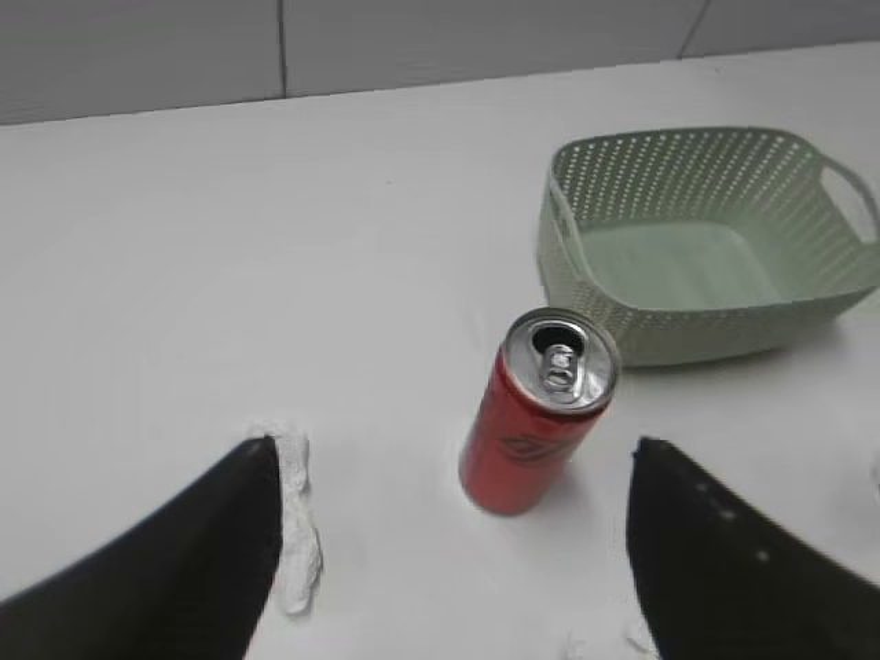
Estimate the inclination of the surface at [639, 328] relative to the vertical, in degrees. 6
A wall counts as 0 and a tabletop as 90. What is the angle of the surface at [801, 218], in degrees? 9
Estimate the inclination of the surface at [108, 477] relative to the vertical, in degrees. 90
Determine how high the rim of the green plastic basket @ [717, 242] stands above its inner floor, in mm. 89
